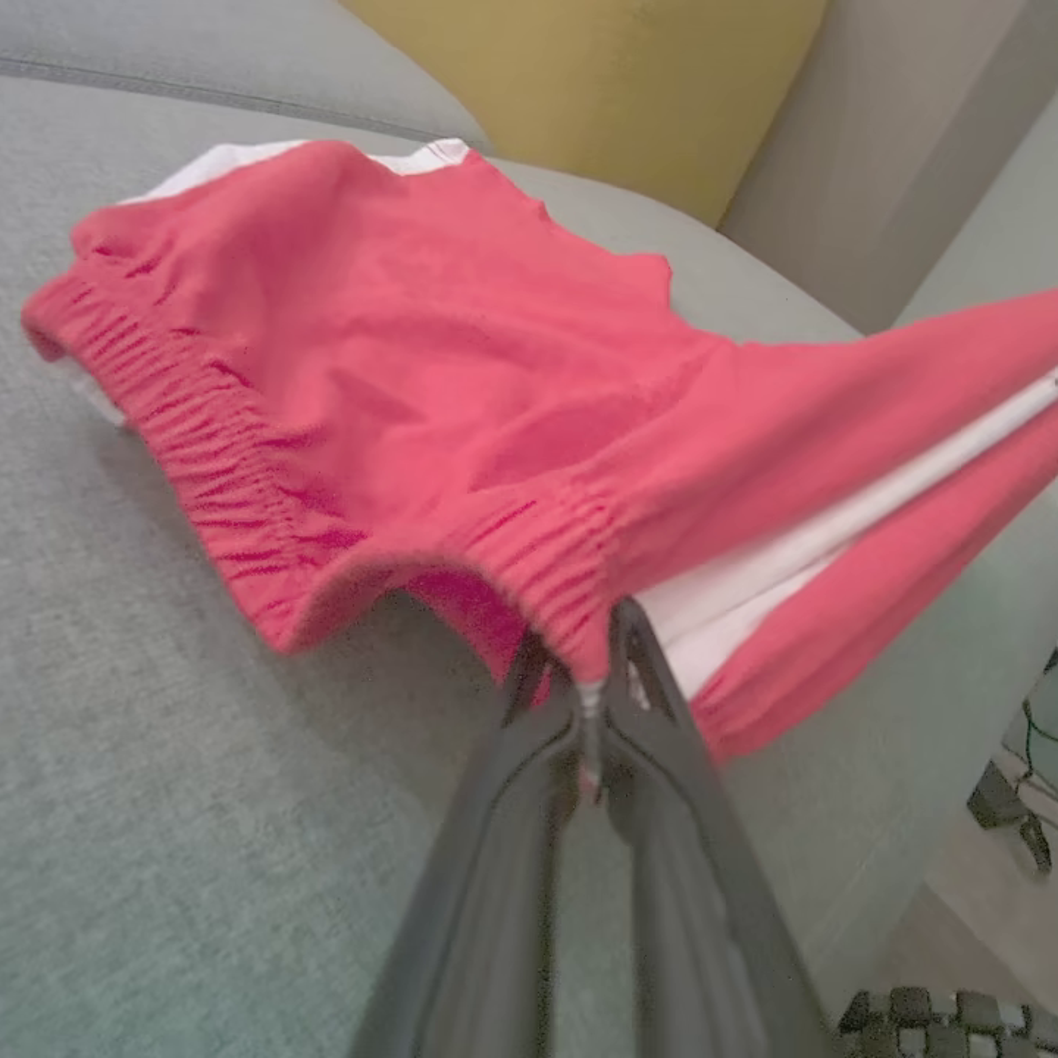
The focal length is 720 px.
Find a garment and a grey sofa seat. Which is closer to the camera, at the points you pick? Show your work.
Garment: at (438, 413), depth: about 20.3 cm
Grey sofa seat: at (38, 820), depth: about 11.4 cm
Depths: 11.4 < 20.3
Answer: grey sofa seat
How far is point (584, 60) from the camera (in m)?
0.687
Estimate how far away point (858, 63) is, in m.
0.805
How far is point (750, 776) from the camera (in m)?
0.195
